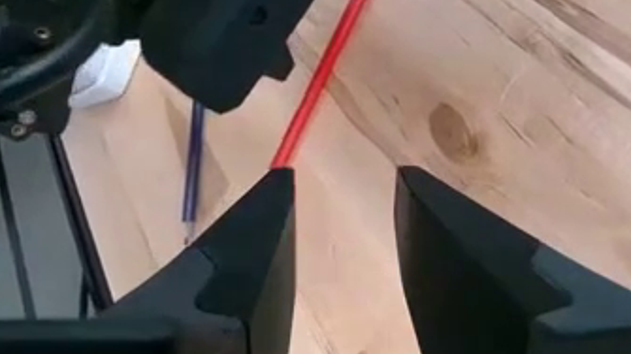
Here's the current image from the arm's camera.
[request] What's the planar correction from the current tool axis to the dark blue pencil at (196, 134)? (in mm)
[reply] The alignment correction needed for the dark blue pencil at (196, 134) in the gripper's own frame is 74 millimetres to the left and 112 millimetres down.
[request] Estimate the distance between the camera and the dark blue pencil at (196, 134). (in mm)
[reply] About 398 millimetres from the camera.
